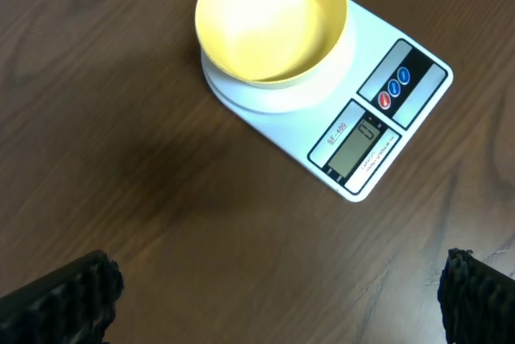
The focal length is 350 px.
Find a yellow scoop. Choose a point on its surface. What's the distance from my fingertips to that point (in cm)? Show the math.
Where the fingertips would meet: pixel (278, 275), depth ≈ 9.5 cm
Yellow scoop: pixel (271, 11), depth ≈ 30.5 cm
Forward = object depth - fingertip depth = 30.5 - 9.5 = 21.0 cm
Right of the fingertips ≈ -0.8 cm
Down from the fingertips ≈ -16.0 cm
Distance = √(forward² + right² + down²) = √(21.0² + (-0.8)² + (-16.0)²) = 26.4 cm
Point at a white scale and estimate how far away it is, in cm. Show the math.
Pixel: (344, 119)
Opposite edges: (272, 141), (369, 13)
Span in the image = √((369 - 272)² + (141 - 13)²) = 161 px
Real span ≈ 14.9 cm
Depth = focal length × real span / span in the image = 350 × 14.9 / 161 = 32.4 cm
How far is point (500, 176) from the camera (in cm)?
29.8
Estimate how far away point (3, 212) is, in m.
0.343
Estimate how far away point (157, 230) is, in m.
0.321
